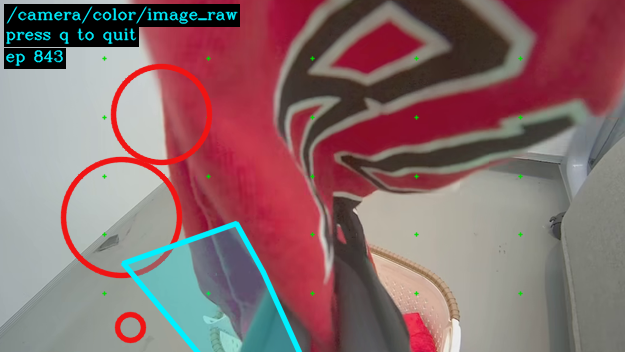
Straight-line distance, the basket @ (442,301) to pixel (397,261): 0.076 meters.
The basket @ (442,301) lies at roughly 0.382 meters from the camera.
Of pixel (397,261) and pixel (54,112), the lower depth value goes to pixel (397,261).
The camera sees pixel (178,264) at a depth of 0.683 meters.
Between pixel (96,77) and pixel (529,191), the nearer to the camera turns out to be pixel (96,77).
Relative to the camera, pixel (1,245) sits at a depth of 0.503 meters.
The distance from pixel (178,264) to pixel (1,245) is 0.313 meters.
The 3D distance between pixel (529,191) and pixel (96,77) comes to 0.989 meters.
